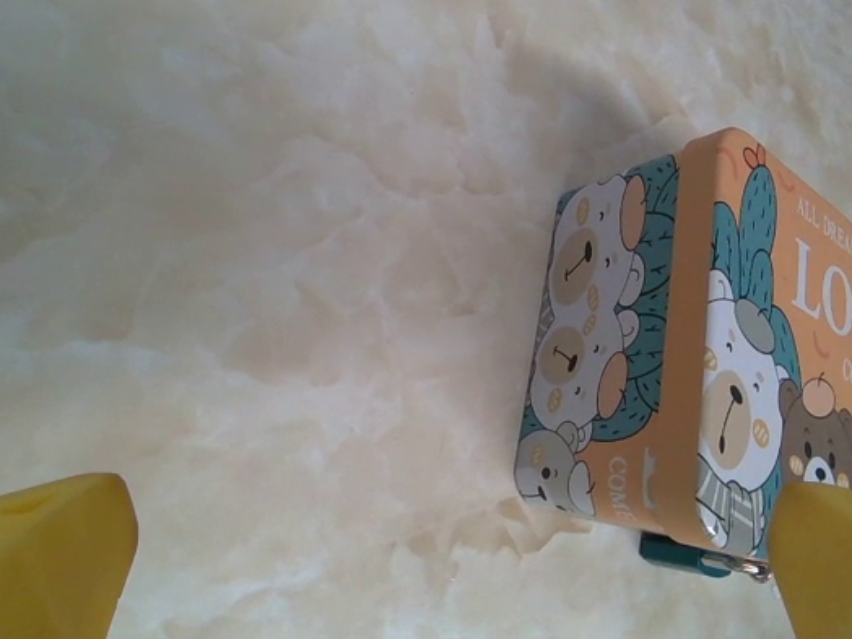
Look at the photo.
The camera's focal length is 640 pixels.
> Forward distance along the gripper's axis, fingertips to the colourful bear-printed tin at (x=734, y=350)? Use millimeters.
about 86 millimetres
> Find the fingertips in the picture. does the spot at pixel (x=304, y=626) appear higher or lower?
lower
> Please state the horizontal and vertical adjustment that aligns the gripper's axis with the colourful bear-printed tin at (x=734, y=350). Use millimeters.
81 millimetres right and 26 millimetres down
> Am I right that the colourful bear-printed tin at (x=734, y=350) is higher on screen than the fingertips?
yes
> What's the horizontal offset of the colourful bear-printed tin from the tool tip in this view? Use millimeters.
81 millimetres right
